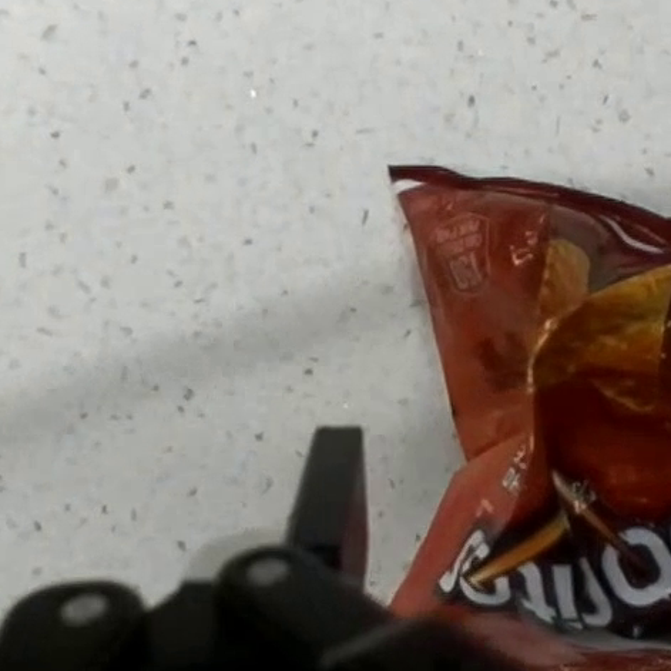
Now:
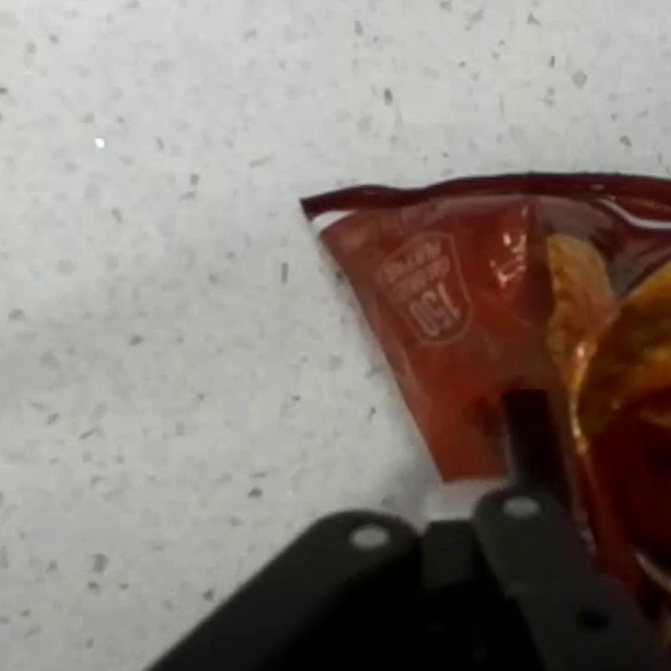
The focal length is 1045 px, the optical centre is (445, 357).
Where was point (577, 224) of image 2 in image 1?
[578, 234]
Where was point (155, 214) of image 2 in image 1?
[281, 154]
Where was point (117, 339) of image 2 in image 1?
[234, 238]
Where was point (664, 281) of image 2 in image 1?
[620, 291]
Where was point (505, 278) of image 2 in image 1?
[517, 260]
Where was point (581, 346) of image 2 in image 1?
[549, 322]
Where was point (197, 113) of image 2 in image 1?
[327, 86]
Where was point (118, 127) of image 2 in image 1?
[269, 85]
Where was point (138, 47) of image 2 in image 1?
[295, 30]
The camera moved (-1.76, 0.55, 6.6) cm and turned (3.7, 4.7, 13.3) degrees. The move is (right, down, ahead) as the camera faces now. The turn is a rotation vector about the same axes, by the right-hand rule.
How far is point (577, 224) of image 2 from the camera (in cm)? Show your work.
Match in image 1: (578, 234)
Lens distortion: small
With the camera's turn undone = (578, 234) rotated by (-3.7, -4.7, -13.3) degrees = (468, 285)
Disparity in x = 468 - 577 = -109 px
Pixels from centre = 468 - 445 = 23 px
Depth = (focal length * move right - pixels from centre * move ahead) / disparity = (1045 * (-1.76) - 23 * 6.6) / (-109) = (-1839.2 - 151.8) / (-109) = -1991 / (-109) = 18.3 cm
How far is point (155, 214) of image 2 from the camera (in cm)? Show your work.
Match in image 1: (281, 154)
Lens distortion: small
With the camera's turn undone = (281, 154) rotated by (-3.7, -4.7, -13.3) degrees = (159, 273)
Disparity in y = 273 - 214 = 59 px
Pixels from centre = 273 - 357 = -84 px
Depth = (focal length * move down - pixels from centre * move ahead) / disparity = (1045 * 0.55 - (-84) * 6.6) / 59 = (574.75 - (-554.4)) / 59 = 1129.15 / 59 = 19.1 cm
